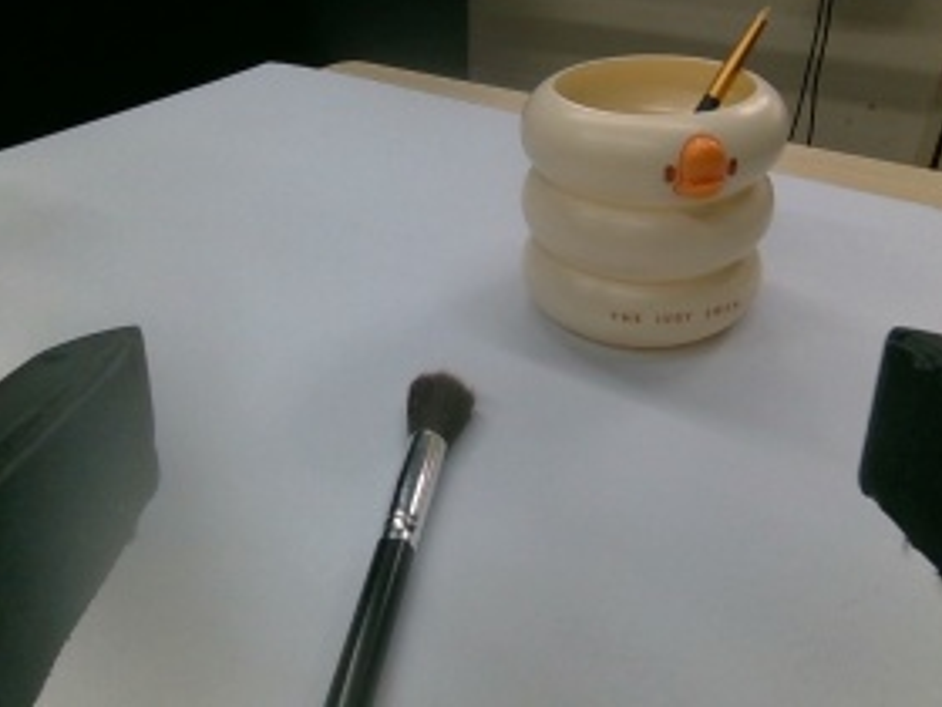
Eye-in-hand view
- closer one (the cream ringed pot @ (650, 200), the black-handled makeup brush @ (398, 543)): the black-handled makeup brush
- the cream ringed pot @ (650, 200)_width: 9.7 centimeters
